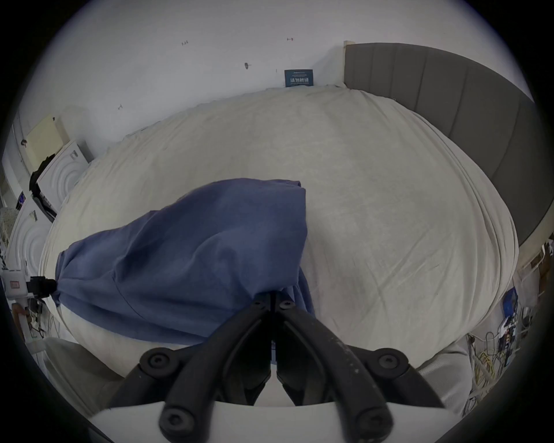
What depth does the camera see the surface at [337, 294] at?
0.134 meters
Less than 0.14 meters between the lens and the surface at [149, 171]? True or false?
false
